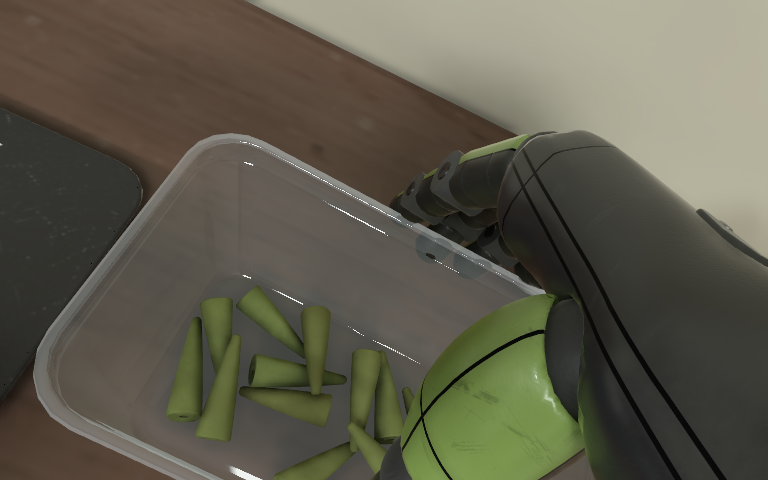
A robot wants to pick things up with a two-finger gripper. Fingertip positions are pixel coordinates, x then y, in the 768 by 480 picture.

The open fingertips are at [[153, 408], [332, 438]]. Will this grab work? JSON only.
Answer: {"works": true}

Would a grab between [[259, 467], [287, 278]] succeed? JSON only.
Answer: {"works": true}

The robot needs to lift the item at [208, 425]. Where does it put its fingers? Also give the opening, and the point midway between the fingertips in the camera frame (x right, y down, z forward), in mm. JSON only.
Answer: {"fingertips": [[161, 335], [347, 412]], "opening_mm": 89, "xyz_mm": [-57, 60, 257]}

